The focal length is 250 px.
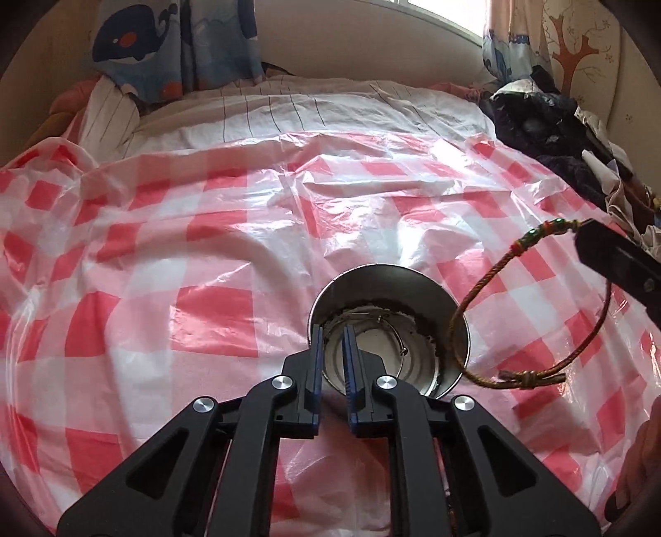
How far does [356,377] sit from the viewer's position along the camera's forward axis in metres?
0.082

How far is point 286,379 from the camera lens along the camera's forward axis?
0.262ft

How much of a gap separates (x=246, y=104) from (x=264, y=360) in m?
0.577

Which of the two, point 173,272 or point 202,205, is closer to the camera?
point 173,272

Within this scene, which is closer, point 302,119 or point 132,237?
point 132,237

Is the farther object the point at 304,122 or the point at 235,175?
the point at 304,122

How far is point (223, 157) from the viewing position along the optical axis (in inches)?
12.05

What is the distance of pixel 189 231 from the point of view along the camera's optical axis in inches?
7.84

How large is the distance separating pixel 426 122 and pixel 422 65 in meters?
0.538

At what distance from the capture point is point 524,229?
265 millimetres

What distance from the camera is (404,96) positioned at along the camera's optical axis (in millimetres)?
646

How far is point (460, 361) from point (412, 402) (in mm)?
77

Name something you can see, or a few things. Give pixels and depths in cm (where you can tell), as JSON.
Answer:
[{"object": "red-and-white checked plastic sheet", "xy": [165, 256], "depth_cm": 18.5}, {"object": "thin wire bangle", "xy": [393, 326]}, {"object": "steel cup", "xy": [417, 289], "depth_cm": 16.8}, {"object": "brown braided cord bracelet", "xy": [533, 269]}]

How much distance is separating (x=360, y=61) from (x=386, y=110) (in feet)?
1.286

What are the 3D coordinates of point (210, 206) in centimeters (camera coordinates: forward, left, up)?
(24.4, 12.5, 6.6)

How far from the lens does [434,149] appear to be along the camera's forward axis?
1.396ft

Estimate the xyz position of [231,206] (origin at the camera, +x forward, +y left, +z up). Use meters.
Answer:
(0.247, 0.101, 0.066)

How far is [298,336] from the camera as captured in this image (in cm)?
17.3
